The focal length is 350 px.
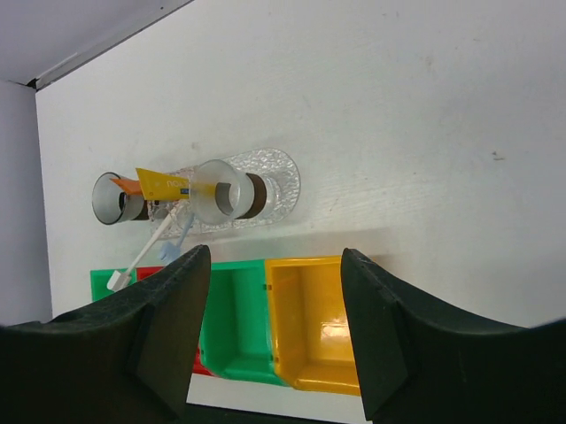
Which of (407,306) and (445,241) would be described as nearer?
(407,306)

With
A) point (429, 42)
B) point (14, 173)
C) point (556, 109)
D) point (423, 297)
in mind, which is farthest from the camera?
point (14, 173)

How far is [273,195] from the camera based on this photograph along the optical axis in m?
0.503

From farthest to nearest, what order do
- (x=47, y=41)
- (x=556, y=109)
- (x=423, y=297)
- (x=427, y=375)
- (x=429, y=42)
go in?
(x=47, y=41), (x=429, y=42), (x=556, y=109), (x=423, y=297), (x=427, y=375)

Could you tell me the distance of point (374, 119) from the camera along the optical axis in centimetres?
45.8

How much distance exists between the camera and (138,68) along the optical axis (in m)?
0.675

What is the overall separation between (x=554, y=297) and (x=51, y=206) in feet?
3.102

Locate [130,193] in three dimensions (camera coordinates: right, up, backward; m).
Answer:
(-0.201, 0.025, -0.457)

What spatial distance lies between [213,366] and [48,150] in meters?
0.674

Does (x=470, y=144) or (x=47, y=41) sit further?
(x=47, y=41)

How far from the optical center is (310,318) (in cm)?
49.0

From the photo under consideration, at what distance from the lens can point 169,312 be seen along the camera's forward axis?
0.313 feet

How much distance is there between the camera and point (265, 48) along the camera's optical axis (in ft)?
1.767

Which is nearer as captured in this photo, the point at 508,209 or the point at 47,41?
the point at 508,209

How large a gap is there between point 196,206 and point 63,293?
53.6cm

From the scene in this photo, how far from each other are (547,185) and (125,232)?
67.5 cm

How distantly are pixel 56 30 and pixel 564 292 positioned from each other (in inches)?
37.59

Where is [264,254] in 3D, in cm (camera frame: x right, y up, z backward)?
(-2.8, -6.5, -53.3)

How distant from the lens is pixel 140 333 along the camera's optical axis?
2.99 inches

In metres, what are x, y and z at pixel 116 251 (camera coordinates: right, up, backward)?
(-0.335, -0.080, -0.696)

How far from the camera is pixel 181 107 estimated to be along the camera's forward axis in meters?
0.618

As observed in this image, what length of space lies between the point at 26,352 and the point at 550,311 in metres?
0.461

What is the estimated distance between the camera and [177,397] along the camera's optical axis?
10.5cm
